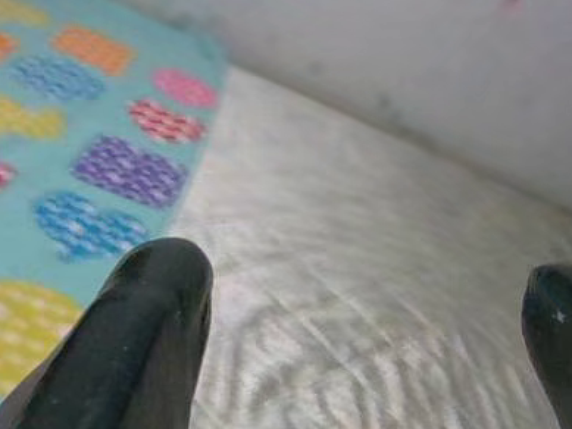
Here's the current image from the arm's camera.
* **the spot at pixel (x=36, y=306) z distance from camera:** 565 millimetres.
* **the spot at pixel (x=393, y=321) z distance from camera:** 771 millimetres.
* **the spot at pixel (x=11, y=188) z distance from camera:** 688 millimetres.
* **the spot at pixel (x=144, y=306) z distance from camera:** 76 millimetres.
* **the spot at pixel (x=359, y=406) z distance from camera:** 618 millimetres.
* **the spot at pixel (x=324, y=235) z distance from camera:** 879 millimetres.
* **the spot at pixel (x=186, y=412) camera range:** 89 millimetres.
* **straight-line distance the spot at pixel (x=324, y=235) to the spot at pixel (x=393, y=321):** 175 millimetres.
